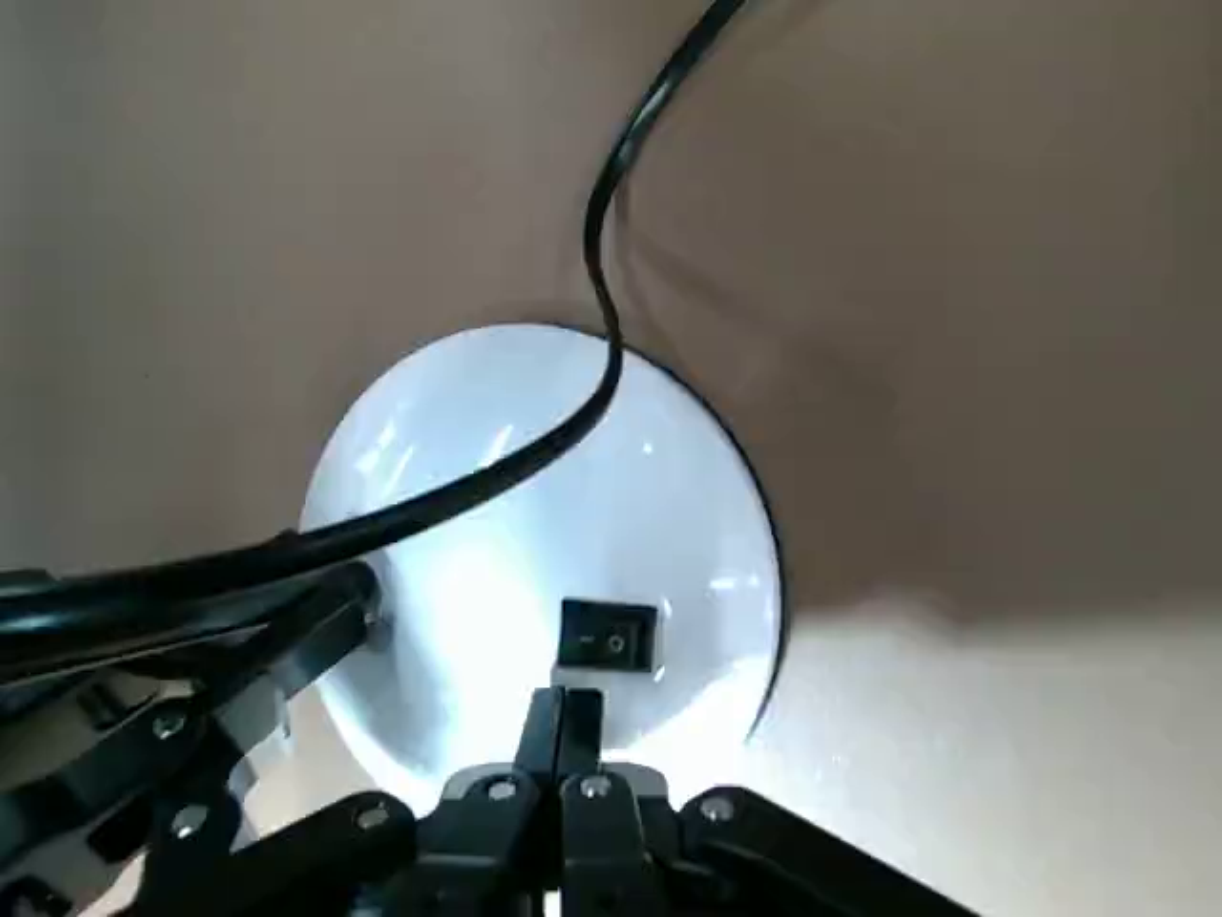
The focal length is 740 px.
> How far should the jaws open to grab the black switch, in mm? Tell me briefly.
16 millimetres
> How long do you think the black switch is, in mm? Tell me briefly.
About 24 millimetres.
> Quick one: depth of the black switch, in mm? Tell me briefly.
About 180 millimetres.
